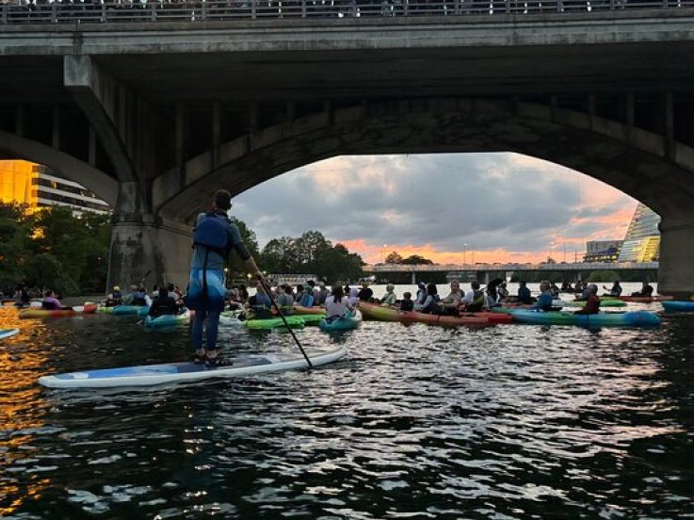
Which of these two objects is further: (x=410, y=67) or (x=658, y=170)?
(x=658, y=170)

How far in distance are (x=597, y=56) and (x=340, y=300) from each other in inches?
640

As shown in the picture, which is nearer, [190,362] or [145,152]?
[190,362]

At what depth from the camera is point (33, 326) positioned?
848 inches

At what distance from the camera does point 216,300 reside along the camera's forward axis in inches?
352

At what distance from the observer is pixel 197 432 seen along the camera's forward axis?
633 cm

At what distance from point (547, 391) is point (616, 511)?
4449 millimetres

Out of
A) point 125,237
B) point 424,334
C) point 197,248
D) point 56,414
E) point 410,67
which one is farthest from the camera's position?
point 125,237

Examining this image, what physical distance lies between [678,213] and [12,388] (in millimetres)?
39653

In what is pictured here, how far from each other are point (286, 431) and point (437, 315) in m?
15.0

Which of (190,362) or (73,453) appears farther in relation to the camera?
(190,362)

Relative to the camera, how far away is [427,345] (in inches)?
567

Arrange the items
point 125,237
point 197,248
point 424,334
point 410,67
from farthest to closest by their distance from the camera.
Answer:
point 125,237 > point 410,67 > point 424,334 > point 197,248

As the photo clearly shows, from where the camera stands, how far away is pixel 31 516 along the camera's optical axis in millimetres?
4118

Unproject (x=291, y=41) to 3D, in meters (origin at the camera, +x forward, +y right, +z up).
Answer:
(24.25, -2.26, 8.85)

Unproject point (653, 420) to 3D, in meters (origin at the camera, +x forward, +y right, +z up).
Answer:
(6.85, 3.46, -1.82)

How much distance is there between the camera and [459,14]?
81.3 feet

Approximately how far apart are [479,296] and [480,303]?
0.99ft

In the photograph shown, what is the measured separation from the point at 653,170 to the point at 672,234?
800 cm

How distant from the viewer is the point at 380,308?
23.4 metres

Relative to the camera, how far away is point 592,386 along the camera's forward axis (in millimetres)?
8932

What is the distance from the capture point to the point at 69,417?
6952 millimetres

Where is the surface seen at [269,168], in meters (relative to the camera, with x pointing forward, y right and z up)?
(35.96, -4.65, 5.52)
